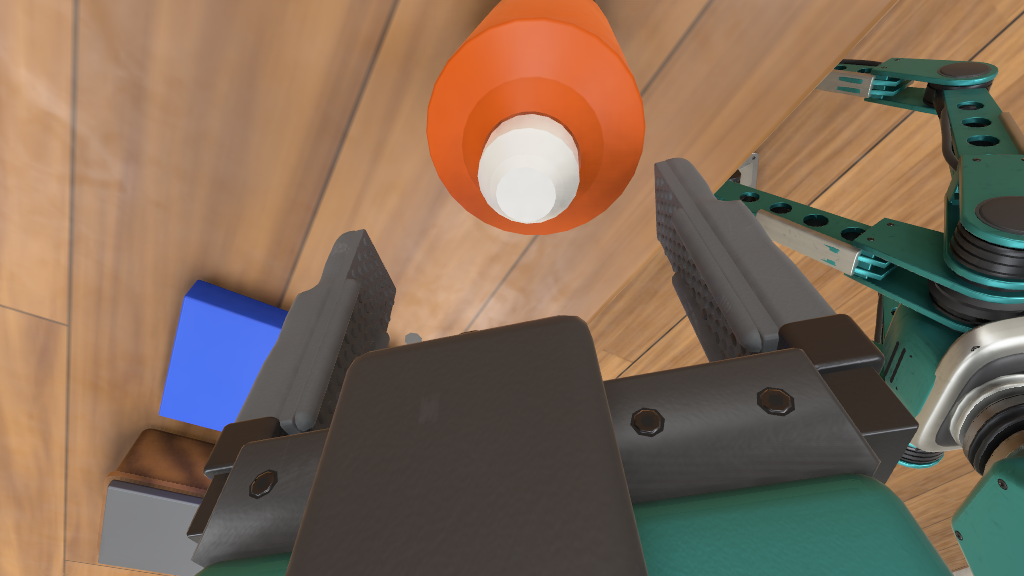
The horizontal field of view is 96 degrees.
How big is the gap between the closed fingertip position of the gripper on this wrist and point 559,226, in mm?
18

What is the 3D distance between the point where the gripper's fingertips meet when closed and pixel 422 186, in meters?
0.14

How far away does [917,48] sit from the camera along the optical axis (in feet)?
3.39

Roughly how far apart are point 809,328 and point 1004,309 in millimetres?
566

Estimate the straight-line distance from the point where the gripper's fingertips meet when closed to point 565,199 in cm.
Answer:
3.6

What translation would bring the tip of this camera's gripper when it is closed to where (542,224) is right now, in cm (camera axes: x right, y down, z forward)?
(1.0, -0.3, 0.4)

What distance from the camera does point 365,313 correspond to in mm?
141

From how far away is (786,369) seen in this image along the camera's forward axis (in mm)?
68

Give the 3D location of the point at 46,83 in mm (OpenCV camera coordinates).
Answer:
(-242, -106, 241)

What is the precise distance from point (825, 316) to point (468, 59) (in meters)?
0.11

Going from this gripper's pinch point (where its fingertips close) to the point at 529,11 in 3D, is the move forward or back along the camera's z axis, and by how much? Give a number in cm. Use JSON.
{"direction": "back", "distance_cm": 1.9}

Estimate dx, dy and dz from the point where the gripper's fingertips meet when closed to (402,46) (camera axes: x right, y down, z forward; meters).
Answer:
(-0.056, -0.103, 0.078)

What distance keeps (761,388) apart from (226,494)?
0.276ft

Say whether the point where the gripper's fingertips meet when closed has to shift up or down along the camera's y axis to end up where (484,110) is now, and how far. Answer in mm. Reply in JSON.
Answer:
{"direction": "up", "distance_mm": 32}

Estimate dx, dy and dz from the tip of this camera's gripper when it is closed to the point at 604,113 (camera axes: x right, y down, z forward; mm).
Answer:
(26, -32, -23)

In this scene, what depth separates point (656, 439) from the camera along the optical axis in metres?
0.07

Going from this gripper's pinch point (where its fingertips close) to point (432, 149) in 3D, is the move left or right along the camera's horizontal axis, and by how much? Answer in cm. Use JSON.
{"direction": "left", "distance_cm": 2.7}

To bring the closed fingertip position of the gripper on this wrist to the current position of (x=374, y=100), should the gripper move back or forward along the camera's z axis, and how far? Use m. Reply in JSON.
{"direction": "forward", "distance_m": 0.094}

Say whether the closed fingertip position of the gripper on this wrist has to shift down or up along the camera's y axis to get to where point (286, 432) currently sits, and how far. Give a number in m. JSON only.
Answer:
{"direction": "down", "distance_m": 0.050}

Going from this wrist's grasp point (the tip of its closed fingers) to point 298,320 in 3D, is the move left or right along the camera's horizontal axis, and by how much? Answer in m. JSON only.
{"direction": "left", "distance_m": 0.057}
